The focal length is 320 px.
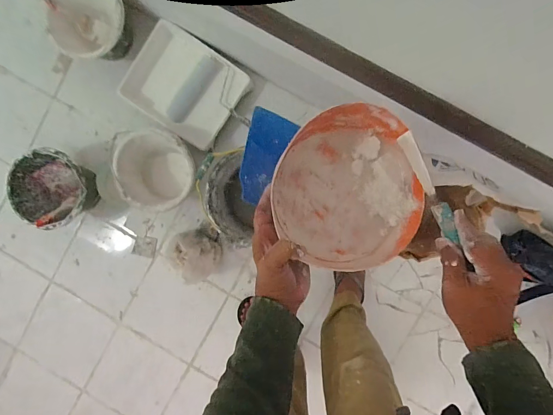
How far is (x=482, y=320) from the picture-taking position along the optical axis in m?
0.336

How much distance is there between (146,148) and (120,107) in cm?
22.3

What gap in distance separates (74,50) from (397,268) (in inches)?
48.61

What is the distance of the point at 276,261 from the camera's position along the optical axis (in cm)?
34.7

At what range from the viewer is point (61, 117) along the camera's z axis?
3.440 feet

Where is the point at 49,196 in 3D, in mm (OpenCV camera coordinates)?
(-748, -35, 1043)

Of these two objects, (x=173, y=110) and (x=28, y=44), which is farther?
(x=28, y=44)

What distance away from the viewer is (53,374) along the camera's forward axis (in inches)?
50.14

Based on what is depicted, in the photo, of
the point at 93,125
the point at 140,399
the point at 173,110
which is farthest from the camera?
the point at 140,399

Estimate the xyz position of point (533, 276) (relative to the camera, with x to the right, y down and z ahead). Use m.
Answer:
(0.724, 0.194, 0.891)

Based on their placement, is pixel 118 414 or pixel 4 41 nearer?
pixel 4 41

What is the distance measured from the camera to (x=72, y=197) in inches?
41.40

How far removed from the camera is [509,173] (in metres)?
0.782

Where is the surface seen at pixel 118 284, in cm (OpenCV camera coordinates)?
(-56.1, 27.1, 112.2)

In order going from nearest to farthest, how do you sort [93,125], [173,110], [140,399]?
[173,110], [93,125], [140,399]

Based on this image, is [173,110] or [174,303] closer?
[173,110]

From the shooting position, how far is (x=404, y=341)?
1.086 m

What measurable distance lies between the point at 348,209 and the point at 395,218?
0.066 m

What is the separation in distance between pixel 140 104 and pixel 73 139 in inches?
10.20

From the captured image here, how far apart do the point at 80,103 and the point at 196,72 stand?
414 mm

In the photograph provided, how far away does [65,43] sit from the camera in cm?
94.1

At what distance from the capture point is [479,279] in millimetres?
330

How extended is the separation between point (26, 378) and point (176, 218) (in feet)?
2.990
